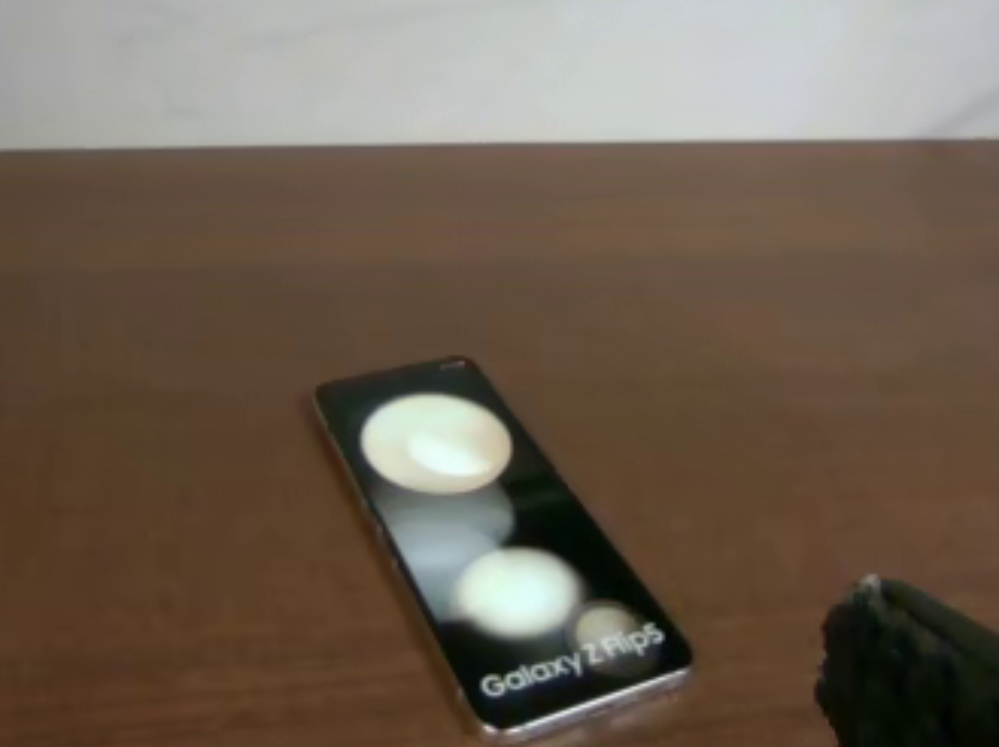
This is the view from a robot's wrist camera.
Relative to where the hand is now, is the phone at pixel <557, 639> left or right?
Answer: right
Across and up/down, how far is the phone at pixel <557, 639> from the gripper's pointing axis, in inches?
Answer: right by 2.0 in and down by 6.2 in
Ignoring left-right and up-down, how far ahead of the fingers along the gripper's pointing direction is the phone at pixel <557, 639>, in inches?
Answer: about 5.9 in
